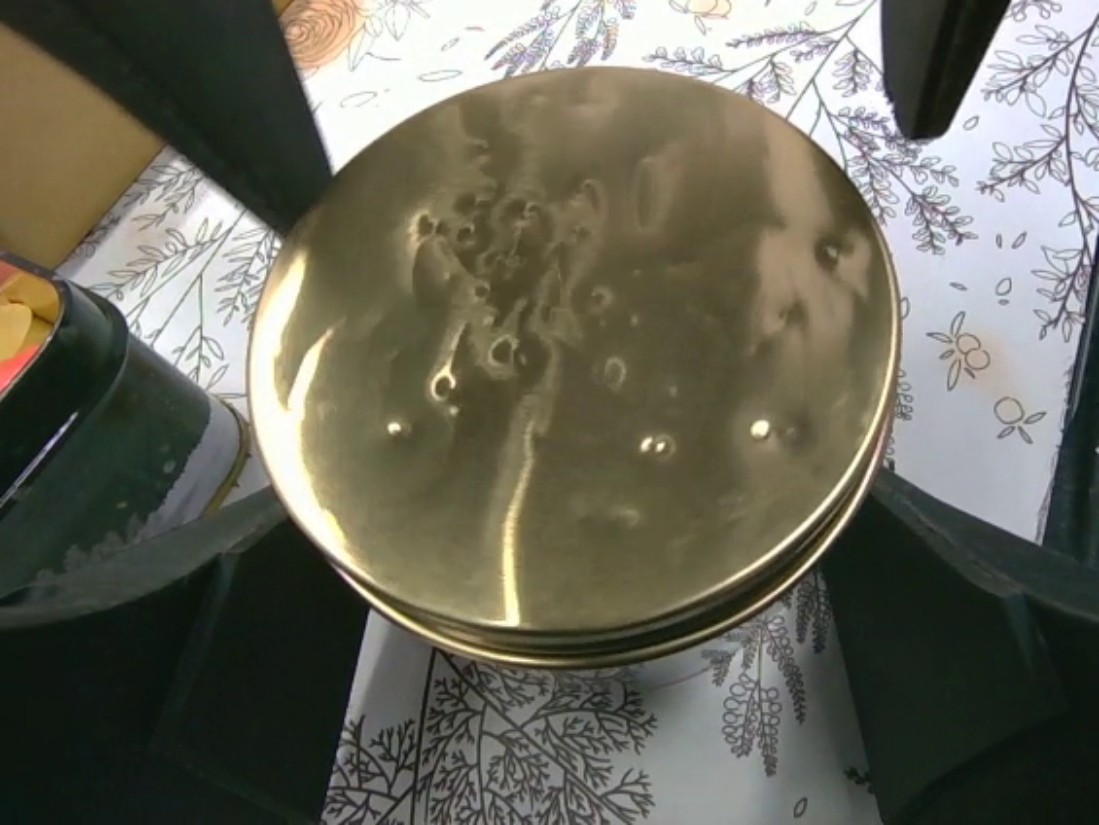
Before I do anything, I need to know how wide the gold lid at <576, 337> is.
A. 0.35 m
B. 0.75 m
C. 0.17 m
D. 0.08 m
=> D. 0.08 m
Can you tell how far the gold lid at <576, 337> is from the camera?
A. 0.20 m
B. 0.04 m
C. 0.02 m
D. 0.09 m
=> D. 0.09 m
